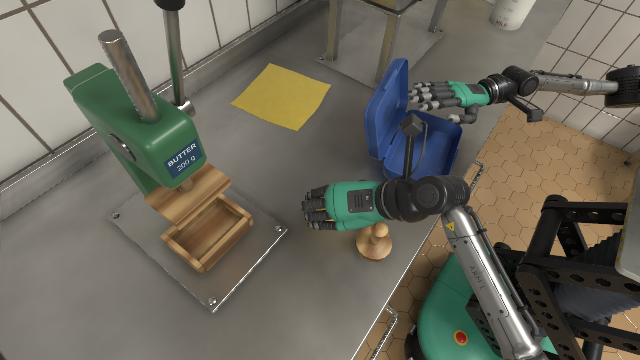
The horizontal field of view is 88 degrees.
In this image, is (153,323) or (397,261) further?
(397,261)

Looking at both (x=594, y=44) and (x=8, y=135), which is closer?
(x=8, y=135)

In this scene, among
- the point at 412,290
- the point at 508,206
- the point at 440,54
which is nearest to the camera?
the point at 440,54

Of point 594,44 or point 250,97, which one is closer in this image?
point 250,97

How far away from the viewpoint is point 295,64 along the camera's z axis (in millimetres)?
971

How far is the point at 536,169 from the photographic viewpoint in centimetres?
189.1

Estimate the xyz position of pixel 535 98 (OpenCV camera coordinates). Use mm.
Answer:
(1369, -518, 2117)

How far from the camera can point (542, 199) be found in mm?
1773

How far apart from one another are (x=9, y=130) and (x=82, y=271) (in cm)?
28.4

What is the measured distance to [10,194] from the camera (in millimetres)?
636

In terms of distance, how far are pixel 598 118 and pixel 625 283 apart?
71.03 inches

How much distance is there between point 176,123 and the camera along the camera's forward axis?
39.2 centimetres

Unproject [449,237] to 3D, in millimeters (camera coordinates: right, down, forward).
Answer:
(160, 71, 412)

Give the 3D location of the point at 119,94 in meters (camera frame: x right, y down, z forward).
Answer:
(-0.248, -0.106, 0.413)

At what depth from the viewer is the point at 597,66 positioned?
1.812 metres

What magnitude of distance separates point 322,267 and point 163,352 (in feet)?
0.956

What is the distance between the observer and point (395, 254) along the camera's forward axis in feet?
2.106

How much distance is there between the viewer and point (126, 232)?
63.8 cm

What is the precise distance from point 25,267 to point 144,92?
491 mm

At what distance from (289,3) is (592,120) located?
78.41 inches

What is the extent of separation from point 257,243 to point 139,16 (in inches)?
20.48

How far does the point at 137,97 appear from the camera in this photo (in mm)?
353

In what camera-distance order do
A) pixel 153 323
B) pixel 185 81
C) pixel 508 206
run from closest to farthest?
pixel 153 323 < pixel 185 81 < pixel 508 206
